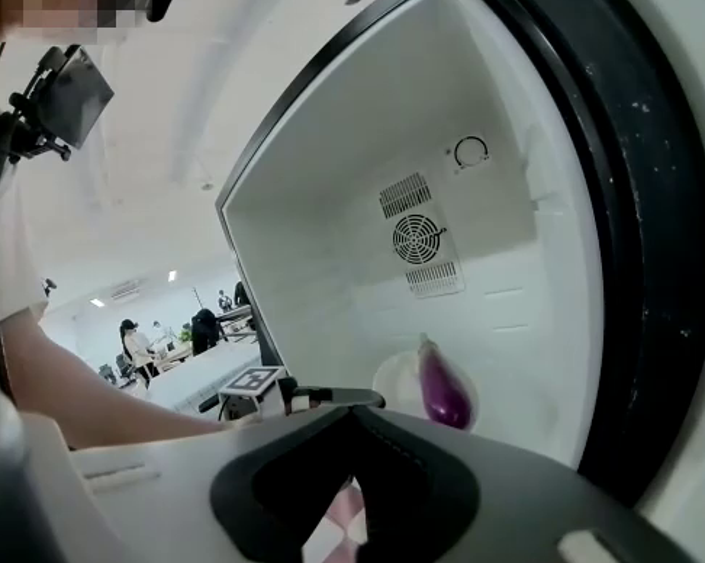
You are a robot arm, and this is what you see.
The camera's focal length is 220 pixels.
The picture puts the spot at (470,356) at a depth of 36.0 centimetres.
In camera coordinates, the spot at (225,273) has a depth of 443.1 centimetres.
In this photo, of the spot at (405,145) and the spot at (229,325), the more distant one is the spot at (229,325).
